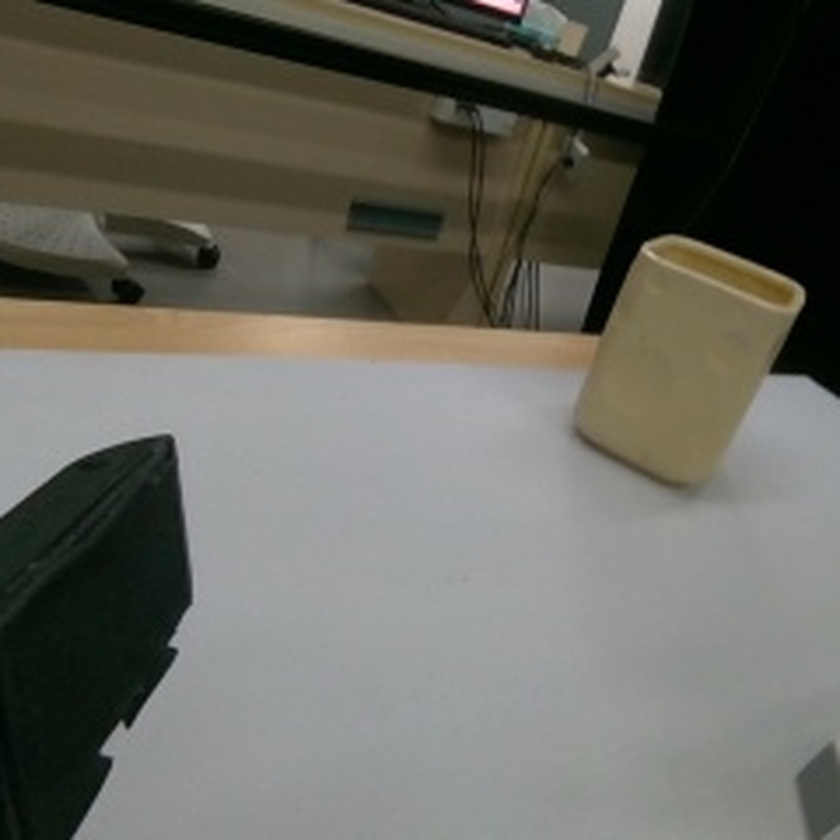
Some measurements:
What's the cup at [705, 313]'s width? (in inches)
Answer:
3.1 in
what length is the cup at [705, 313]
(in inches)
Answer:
5.1 in
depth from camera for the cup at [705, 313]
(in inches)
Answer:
14.3 in
